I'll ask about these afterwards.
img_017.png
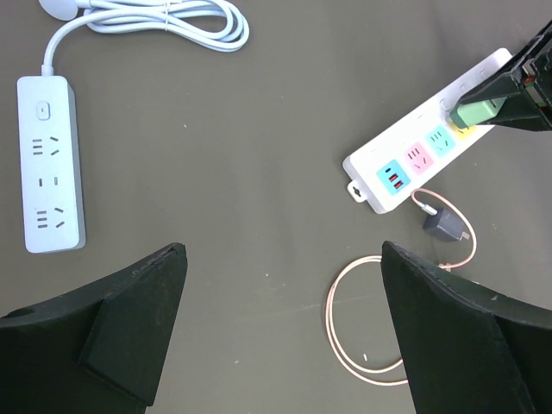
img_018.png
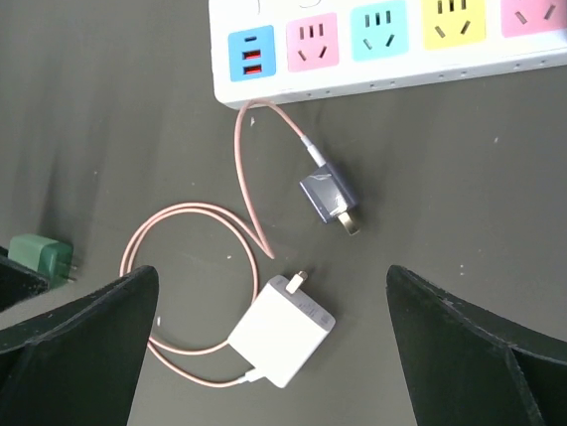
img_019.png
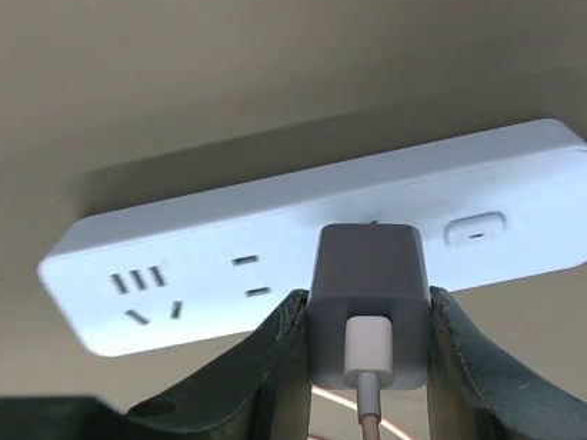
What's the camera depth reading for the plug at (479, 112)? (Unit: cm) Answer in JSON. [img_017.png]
{"result_cm": 37}
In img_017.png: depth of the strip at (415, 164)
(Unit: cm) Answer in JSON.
{"result_cm": 40}
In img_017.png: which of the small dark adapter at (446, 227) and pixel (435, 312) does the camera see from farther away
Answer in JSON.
{"result": "small dark adapter at (446, 227)"}
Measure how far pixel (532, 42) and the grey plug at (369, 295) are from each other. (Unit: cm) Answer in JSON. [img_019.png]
{"result_cm": 10}
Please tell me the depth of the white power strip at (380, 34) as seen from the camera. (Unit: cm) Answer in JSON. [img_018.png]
{"result_cm": 24}
